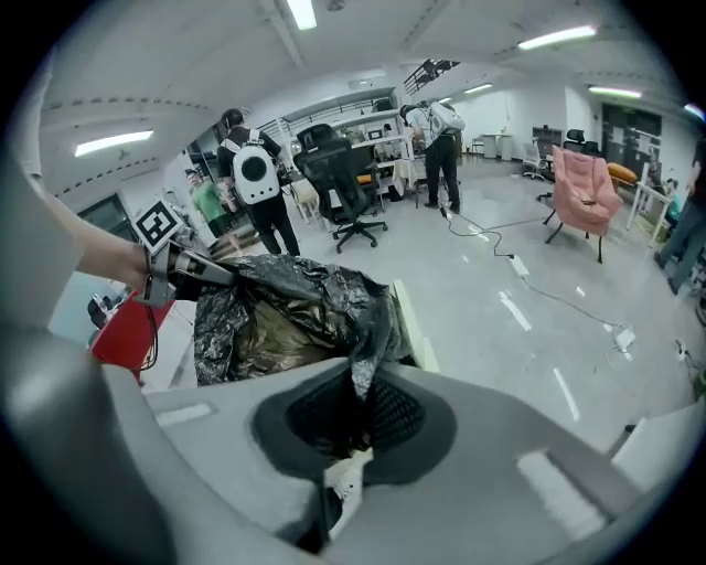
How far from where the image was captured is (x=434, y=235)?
156.1 centimetres

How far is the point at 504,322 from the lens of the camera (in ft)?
2.417

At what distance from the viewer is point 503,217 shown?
1514mm

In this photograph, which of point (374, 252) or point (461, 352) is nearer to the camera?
point (461, 352)

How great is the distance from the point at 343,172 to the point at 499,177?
4.132m

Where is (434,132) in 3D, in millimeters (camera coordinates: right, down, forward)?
(807, -1527, 1328)

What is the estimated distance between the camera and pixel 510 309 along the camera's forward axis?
0.776 m

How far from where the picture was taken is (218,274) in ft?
0.716

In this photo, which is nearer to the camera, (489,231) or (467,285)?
(467,285)

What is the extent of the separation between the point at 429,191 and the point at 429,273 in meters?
1.378

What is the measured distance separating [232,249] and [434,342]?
3919mm

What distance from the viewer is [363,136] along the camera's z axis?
91.33 inches

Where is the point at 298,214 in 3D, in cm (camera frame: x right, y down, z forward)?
(-124.5, -135.0, 330.4)

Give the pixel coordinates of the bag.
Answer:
[276, 316]

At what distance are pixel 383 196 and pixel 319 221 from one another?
1310mm

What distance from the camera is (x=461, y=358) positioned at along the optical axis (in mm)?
696

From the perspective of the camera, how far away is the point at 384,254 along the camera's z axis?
1526 mm

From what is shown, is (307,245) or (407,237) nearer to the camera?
(407,237)
